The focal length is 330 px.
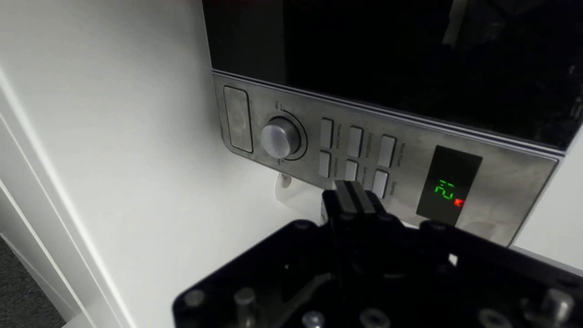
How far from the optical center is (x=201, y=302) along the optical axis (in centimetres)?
8.4

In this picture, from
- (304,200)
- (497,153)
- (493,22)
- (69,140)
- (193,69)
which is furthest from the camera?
(304,200)

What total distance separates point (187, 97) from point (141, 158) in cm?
5.9

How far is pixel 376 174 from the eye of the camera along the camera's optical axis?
21.4 cm

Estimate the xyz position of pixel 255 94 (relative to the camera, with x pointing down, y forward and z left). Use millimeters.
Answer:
(-53, 246, 28)

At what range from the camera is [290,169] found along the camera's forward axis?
0.859 ft

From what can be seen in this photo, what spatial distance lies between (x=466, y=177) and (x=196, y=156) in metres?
0.212

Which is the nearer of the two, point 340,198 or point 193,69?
point 340,198

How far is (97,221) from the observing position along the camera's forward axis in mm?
234

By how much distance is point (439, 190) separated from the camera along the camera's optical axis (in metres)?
0.194

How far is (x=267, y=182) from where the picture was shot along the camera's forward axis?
41.1 centimetres

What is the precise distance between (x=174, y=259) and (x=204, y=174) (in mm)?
85

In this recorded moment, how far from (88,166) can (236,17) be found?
13.7 cm

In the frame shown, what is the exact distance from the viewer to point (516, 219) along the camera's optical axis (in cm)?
17.6

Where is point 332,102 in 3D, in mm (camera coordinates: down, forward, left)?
(-40, 210, -24)

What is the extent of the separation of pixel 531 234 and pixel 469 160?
544 mm

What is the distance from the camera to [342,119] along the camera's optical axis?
0.211 metres

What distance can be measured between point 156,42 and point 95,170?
0.095 m

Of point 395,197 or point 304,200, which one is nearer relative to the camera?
point 395,197

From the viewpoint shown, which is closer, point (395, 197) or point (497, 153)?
point (497, 153)

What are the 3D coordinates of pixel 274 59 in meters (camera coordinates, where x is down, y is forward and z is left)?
(-0.070, 0.221, 0.012)

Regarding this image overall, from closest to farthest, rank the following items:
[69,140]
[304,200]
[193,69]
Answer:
1. [69,140]
2. [193,69]
3. [304,200]

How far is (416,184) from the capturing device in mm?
201
